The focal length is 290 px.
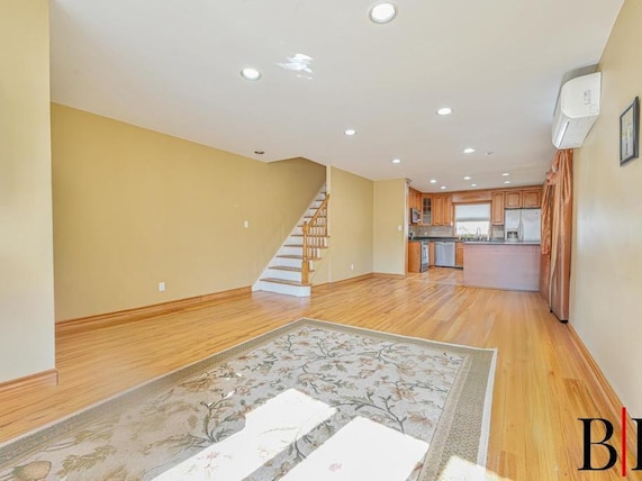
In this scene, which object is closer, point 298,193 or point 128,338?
point 128,338

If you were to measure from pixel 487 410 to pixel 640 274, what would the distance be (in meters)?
1.07

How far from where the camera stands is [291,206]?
20.7 ft

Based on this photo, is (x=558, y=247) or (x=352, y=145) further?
(x=352, y=145)

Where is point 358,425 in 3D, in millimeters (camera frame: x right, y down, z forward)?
(202, 1005, 1590)

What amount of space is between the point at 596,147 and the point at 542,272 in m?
3.45

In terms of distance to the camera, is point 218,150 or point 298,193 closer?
point 218,150

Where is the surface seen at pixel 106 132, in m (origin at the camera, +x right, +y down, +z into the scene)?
(-2.49, -1.26, 3.45)

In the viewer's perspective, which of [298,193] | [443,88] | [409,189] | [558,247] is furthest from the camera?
[409,189]

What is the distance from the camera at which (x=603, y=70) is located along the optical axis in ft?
6.94

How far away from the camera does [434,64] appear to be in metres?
2.32

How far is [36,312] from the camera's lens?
77.0 inches

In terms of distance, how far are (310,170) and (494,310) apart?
15.6 feet

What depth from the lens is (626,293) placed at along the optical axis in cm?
161

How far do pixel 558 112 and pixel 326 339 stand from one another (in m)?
2.96

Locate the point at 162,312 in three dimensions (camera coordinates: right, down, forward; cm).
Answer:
(-210, 96, 392)

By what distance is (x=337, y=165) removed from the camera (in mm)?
5717

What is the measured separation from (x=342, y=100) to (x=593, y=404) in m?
3.06

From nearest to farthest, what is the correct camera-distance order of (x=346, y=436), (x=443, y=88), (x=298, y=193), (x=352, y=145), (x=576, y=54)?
(x=346, y=436) < (x=576, y=54) < (x=443, y=88) < (x=352, y=145) < (x=298, y=193)

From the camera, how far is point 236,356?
8.23ft

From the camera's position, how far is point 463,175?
6510 mm

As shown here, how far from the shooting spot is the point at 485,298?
190 inches

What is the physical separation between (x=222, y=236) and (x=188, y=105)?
2.16 meters
